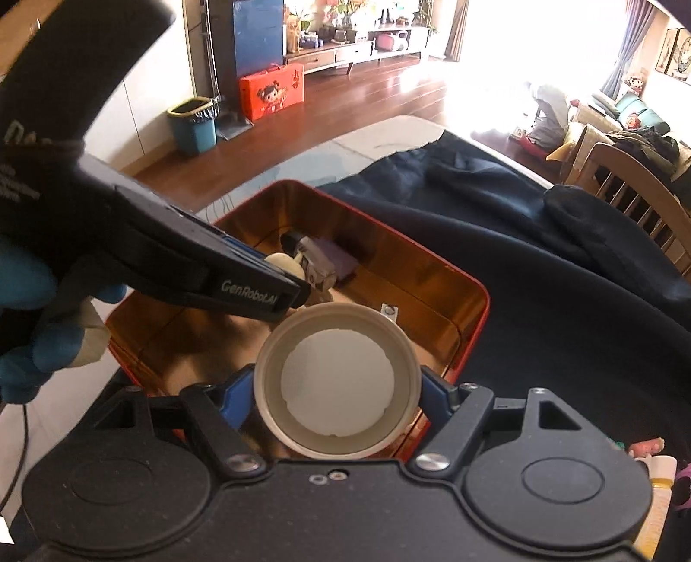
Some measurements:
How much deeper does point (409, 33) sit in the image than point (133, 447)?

2.63 m

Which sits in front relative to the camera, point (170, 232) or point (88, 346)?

point (170, 232)

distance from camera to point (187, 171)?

1.51 m

